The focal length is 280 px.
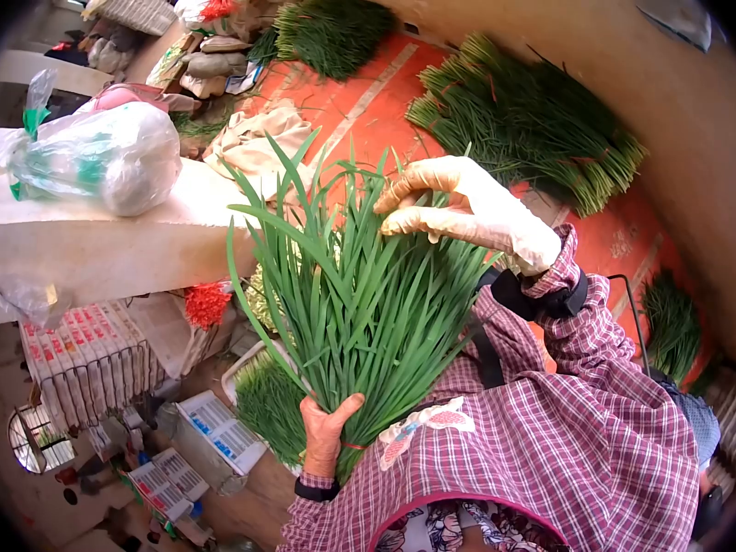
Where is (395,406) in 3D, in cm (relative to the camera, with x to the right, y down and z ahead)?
(3.8, 17.7, 35.4)

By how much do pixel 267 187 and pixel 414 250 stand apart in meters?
1.274

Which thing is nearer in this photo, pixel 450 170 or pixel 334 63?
pixel 450 170

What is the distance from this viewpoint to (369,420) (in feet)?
1.150

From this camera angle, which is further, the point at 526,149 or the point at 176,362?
the point at 176,362

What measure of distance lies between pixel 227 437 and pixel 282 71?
7.607 ft

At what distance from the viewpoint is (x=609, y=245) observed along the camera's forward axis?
1001 mm

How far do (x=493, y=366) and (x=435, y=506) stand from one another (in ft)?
0.931

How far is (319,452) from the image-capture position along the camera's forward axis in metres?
0.321

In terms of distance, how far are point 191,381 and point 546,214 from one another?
2394mm

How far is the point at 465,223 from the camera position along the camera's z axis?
0.210m

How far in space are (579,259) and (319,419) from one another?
4.297 feet

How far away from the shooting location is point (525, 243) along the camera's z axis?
20.2 centimetres

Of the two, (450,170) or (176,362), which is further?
(176,362)

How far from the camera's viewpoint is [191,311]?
865 millimetres

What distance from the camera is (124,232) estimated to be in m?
0.525

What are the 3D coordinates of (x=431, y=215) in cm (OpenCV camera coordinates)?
(5.0, -4.8, 21.7)

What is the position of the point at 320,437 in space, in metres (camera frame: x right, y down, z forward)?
(-0.063, 0.213, 0.327)

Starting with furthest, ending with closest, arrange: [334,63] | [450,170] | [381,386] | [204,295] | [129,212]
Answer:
1. [334,63]
2. [204,295]
3. [129,212]
4. [381,386]
5. [450,170]

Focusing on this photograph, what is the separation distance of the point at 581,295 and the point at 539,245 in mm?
79

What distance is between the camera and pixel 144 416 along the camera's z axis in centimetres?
146.6

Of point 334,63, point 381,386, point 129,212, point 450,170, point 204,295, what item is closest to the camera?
point 450,170

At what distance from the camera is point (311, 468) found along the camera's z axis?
0.317m
